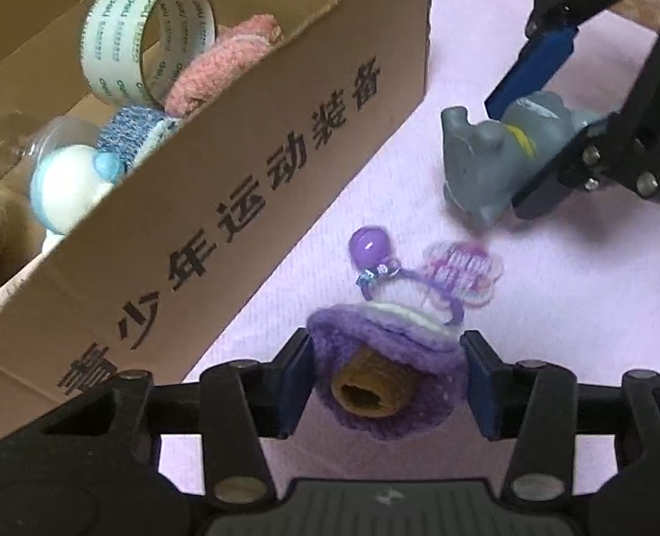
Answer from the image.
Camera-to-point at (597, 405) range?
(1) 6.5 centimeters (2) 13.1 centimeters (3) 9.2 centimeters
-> (3) 9.2 centimeters
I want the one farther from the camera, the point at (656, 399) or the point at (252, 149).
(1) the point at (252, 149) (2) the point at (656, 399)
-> (1) the point at (252, 149)
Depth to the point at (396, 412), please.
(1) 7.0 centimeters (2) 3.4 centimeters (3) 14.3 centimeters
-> (3) 14.3 centimeters
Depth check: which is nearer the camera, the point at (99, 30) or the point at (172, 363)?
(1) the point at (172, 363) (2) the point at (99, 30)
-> (1) the point at (172, 363)
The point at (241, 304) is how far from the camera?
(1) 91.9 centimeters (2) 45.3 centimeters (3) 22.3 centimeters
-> (3) 22.3 centimeters
